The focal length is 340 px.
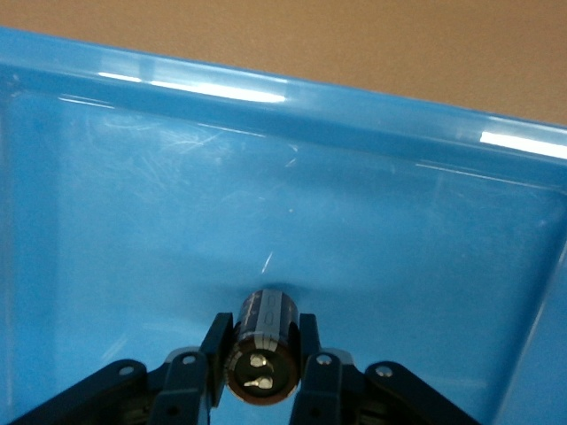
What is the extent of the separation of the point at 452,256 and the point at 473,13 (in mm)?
111

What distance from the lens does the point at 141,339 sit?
195 millimetres

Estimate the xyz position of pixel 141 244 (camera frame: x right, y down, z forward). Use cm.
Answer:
(-7.7, 1.5, 18.1)

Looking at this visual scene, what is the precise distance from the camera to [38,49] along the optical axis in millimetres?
132

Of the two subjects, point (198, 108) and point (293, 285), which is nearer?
point (198, 108)

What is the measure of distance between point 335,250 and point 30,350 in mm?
189

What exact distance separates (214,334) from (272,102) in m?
0.10

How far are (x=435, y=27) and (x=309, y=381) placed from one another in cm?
15.2

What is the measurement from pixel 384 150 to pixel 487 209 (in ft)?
0.20

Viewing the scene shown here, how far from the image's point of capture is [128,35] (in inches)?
6.26

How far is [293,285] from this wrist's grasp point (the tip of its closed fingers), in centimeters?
3.4

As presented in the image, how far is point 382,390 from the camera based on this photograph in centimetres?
10.2

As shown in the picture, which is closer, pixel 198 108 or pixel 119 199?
pixel 198 108

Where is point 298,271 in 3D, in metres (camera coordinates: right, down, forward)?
(0.006, 0.029, 0.179)

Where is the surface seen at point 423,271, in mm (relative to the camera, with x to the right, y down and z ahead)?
(70, 28, 175)

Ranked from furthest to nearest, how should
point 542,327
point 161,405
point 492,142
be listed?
1. point 542,327
2. point 492,142
3. point 161,405

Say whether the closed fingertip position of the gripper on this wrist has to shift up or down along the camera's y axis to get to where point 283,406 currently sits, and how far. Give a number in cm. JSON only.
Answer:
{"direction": "down", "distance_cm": 4.9}

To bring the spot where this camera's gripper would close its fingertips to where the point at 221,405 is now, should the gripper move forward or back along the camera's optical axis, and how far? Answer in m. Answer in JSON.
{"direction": "forward", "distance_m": 0.038}

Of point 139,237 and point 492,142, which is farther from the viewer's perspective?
point 139,237

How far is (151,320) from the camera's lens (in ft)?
0.63

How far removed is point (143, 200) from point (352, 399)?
134 mm

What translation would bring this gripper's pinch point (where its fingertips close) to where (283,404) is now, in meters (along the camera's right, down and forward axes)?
(0.008, 0.047, 0.035)

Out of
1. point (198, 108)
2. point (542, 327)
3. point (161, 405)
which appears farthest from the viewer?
point (542, 327)

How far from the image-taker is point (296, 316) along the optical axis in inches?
6.21

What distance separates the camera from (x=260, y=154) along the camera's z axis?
16.6 centimetres

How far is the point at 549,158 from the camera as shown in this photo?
13.4 cm

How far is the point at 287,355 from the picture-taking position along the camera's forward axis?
0.13m
